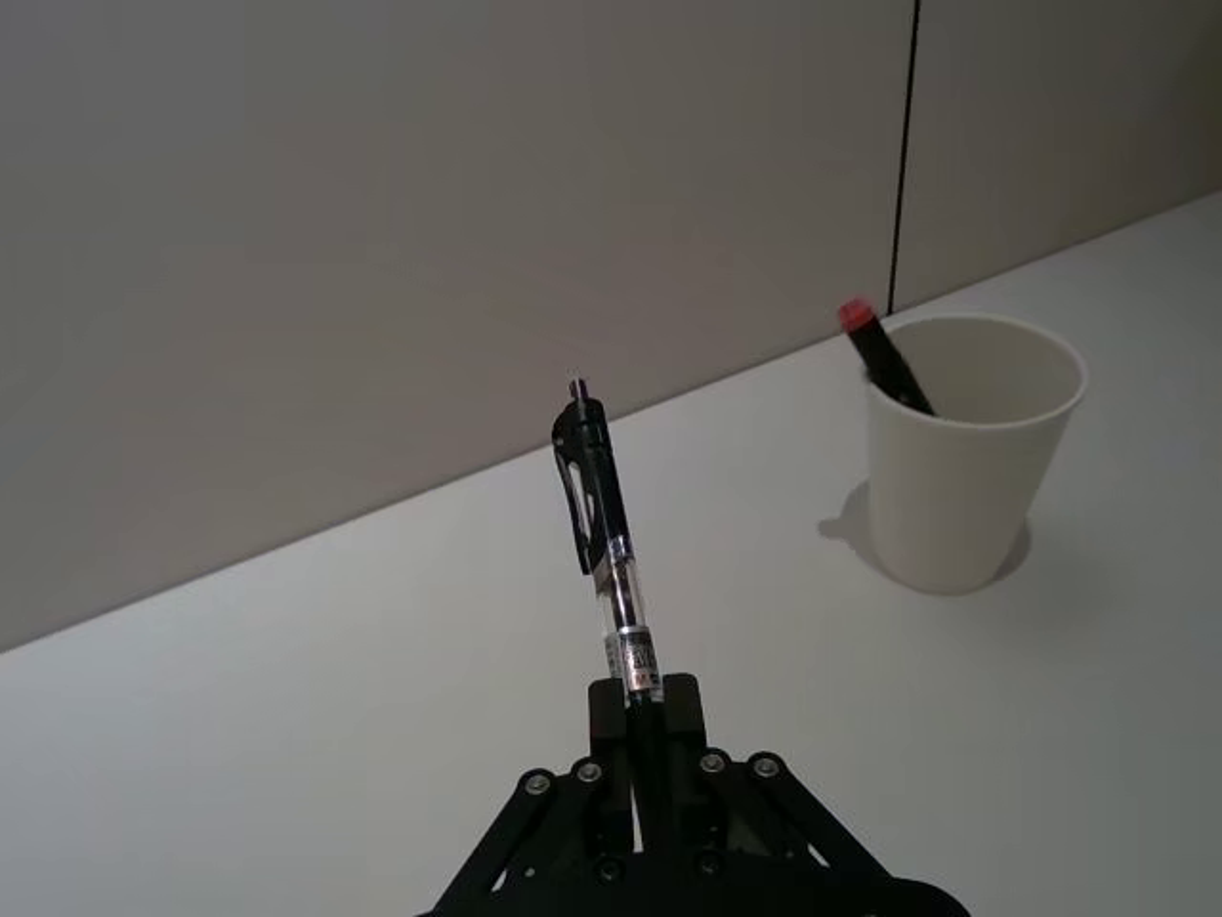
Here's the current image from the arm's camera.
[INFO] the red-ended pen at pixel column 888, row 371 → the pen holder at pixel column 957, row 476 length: 51 mm
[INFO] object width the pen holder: 78 mm
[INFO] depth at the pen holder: 305 mm
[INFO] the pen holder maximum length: 128 mm
